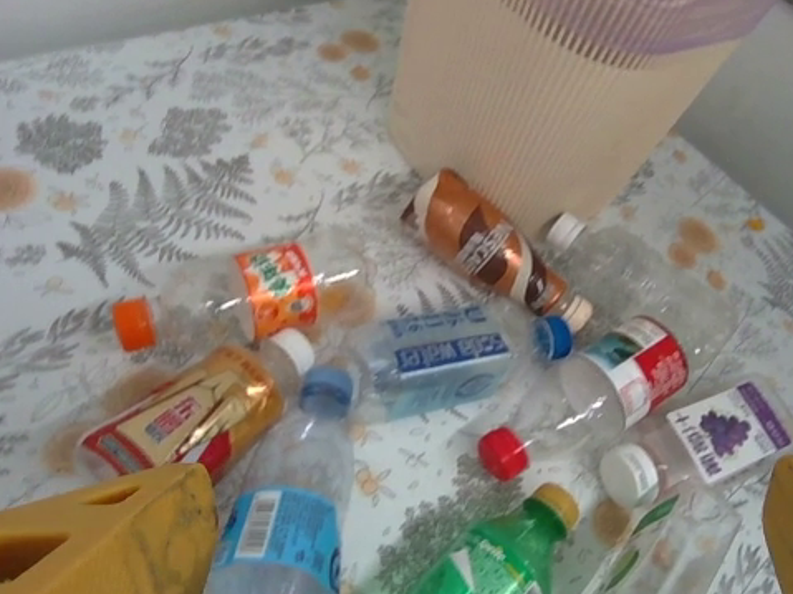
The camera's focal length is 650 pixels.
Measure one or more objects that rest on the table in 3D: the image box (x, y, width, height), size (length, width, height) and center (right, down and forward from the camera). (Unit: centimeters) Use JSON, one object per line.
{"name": "bottle with purple label", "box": [334, 298, 239, 124], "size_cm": [15.8, 6.4, 6.0], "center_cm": [4.3, 4.1, 44.6]}
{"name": "clear bottle red cap", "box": [478, 427, 52, 54], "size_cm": [2.9, 2.1, 3.7], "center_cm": [6.6, 10.5, 42.2]}
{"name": "clear bottle white cap", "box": [599, 443, 65, 67], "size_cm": [3.9, 2.2, 4.3], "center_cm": [15.2, 12.2, 42.9]}

